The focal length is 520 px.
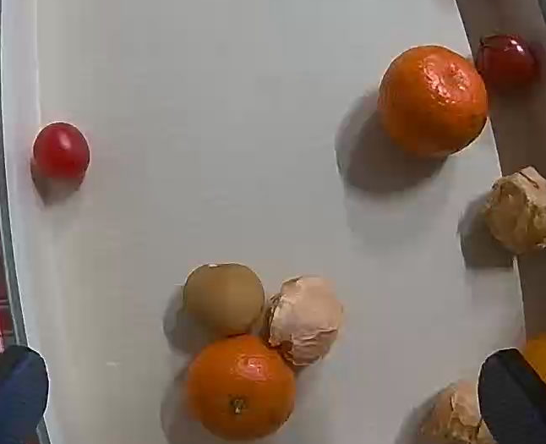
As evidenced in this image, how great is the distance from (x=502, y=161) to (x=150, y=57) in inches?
5.89

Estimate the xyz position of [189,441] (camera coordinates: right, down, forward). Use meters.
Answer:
(-0.033, 0.088, 0.193)

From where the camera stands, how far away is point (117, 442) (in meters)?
0.194

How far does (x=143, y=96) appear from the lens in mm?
202

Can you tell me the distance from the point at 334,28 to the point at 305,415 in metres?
0.154

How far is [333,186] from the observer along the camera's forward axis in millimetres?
197

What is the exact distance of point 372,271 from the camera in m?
0.194

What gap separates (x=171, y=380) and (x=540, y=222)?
15.1cm

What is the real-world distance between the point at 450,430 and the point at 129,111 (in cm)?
17.3

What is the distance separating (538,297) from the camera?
191 millimetres

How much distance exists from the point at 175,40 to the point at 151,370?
5.26 inches

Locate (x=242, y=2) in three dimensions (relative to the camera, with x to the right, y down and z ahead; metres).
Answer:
(-0.012, -0.090, 0.203)

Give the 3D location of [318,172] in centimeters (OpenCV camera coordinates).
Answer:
(1.7, -1.9, 19.7)

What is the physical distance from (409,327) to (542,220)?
0.210 feet

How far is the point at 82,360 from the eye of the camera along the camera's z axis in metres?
0.197

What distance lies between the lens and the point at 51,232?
0.200 meters

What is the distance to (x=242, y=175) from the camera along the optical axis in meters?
0.198

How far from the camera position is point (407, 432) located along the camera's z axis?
7.42 inches
